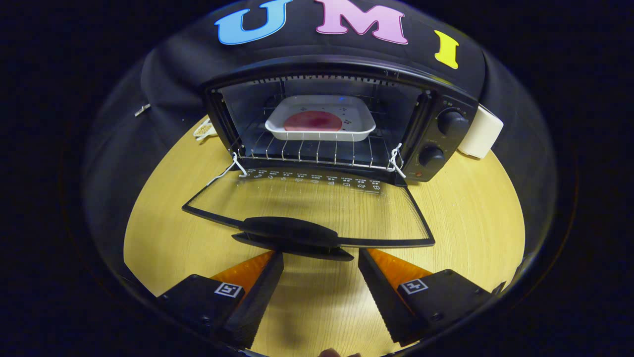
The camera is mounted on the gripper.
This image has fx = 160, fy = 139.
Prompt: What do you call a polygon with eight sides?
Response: An octagon

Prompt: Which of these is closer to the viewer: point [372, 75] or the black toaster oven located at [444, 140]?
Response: Point [372, 75].

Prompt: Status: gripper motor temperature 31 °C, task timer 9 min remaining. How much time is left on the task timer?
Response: 9 minutes

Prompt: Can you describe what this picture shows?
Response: A robot gripper faces a small black oven with its door open and a white tray inside, on a wooden table with colorful letters behind it.

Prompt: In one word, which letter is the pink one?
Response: M

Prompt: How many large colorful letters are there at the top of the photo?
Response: There are three colorful letters.

